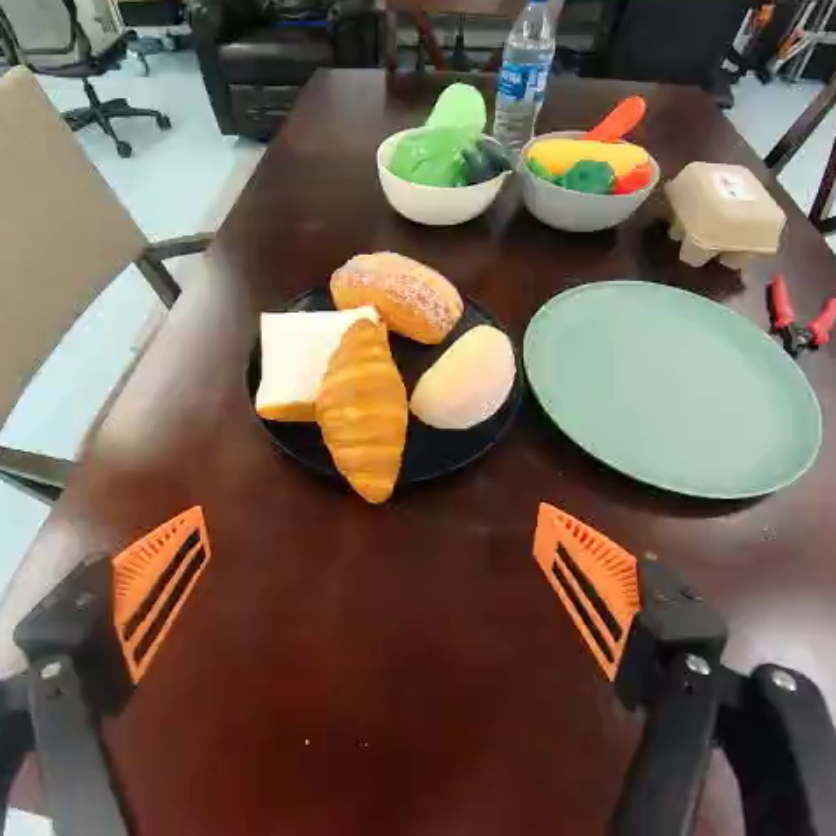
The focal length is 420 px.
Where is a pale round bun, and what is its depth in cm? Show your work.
Pixel: (466, 378)
Edges: (428, 423), (510, 341)
Size in pixels = √((510 − 428)² + (423 − 341)²) = 116 px
Actual size ≈ 10.1 cm
Depth = focal length × actual size ÷ size in pixels = 420 × 10.1 ÷ 116 = 36.6 cm
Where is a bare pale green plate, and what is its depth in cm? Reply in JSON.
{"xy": [670, 381], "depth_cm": 39.5}
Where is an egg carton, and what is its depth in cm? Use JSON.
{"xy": [724, 213], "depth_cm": 45.2}
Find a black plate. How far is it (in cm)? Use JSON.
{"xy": [448, 454], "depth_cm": 34.7}
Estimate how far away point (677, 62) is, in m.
2.473
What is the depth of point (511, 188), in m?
0.601
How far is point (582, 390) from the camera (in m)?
0.388
